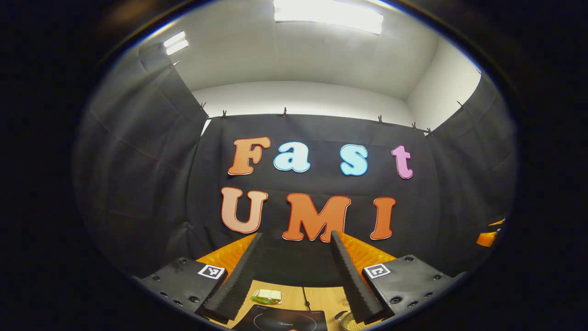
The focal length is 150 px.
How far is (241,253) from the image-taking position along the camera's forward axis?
8.9 cm

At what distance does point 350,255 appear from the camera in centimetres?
8.3

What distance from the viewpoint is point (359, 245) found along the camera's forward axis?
9.1cm

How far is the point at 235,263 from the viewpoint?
0.243ft

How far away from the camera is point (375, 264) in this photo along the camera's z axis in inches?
2.50
